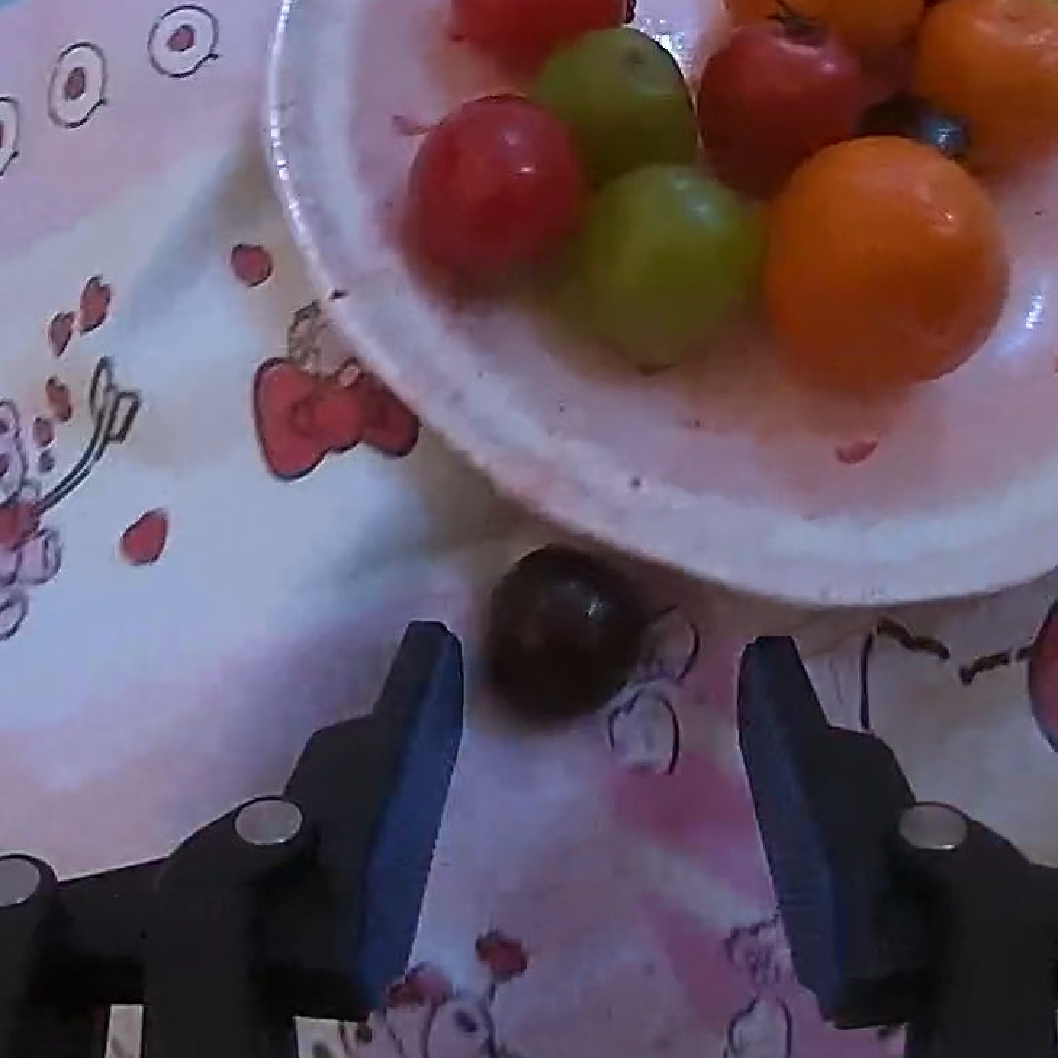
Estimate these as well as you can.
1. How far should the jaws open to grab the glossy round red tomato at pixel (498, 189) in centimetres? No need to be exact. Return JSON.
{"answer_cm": 3}
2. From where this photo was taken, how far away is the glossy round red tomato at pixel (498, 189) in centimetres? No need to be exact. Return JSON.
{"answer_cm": 13}
